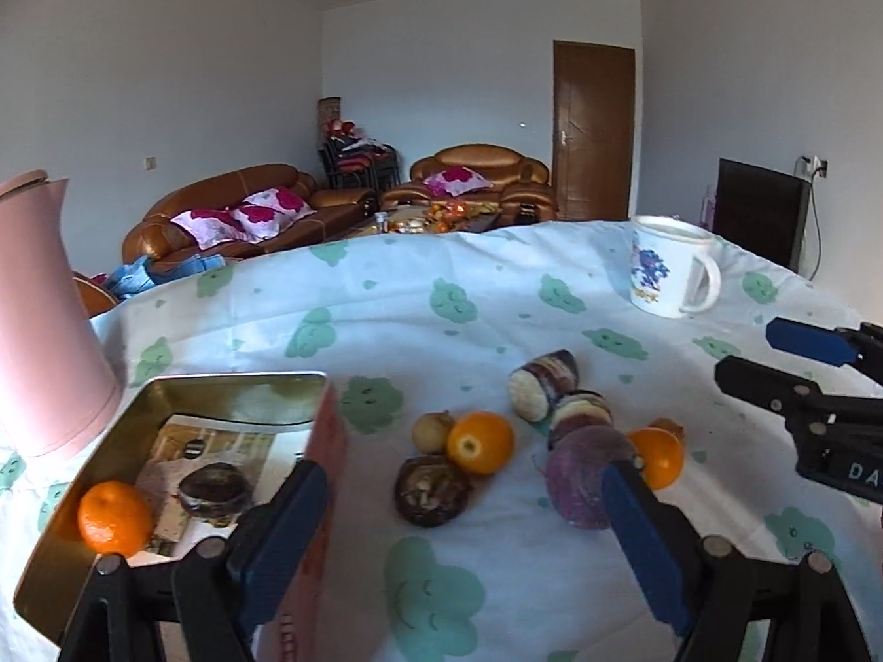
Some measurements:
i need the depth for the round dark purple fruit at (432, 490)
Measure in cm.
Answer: 18.7
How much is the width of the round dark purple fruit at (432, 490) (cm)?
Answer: 3.7
